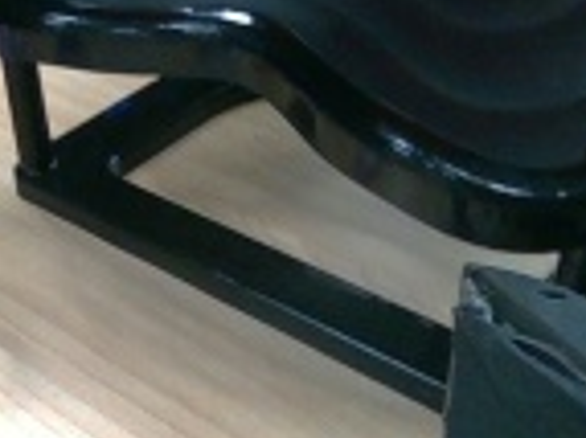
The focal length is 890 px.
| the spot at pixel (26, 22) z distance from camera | 0.327 metres |
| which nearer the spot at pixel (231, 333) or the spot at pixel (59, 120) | The spot at pixel (231, 333) |
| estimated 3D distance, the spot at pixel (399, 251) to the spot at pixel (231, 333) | 0.086 metres |
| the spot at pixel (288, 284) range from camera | 0.351 metres |
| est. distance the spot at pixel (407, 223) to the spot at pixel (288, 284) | 0.077 metres |
